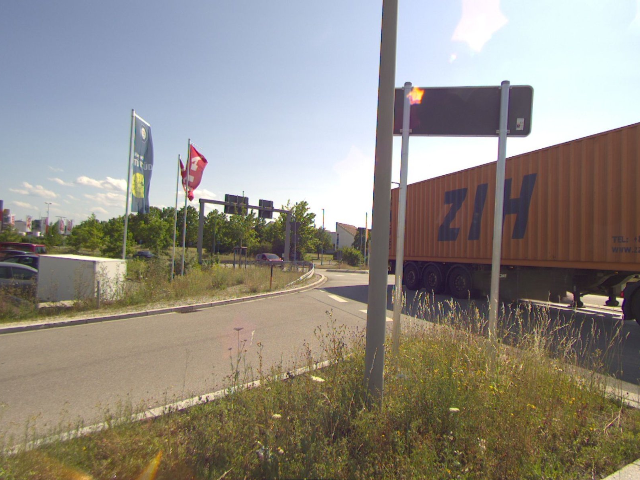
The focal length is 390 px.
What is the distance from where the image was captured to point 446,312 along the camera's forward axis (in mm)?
8918

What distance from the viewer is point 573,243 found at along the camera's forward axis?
902 centimetres

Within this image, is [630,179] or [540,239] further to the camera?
[540,239]

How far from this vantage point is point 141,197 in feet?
57.8

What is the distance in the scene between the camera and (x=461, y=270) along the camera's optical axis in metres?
12.5

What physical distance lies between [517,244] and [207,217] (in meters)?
68.5

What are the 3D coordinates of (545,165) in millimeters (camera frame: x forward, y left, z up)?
(9780, -5547, 1752)

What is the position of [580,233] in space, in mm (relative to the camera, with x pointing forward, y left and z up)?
(8940, -5855, 138)

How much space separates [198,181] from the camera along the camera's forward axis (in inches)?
853

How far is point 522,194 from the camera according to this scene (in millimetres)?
10357

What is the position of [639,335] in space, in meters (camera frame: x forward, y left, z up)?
(6.96, -5.59, -1.61)

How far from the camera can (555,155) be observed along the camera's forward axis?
31.2ft

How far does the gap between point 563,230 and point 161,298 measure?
33.5 feet

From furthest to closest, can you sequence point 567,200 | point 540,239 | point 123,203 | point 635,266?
point 123,203 → point 540,239 → point 567,200 → point 635,266

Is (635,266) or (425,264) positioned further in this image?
(425,264)

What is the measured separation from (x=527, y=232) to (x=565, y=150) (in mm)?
2089

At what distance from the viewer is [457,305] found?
1015 cm

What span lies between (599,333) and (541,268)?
376cm

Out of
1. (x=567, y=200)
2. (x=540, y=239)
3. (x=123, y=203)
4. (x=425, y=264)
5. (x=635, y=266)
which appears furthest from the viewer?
(x=123, y=203)

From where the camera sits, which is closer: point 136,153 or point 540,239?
point 540,239

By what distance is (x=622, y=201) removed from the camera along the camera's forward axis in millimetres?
8117

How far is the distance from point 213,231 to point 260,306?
66.2m

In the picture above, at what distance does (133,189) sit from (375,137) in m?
16.3
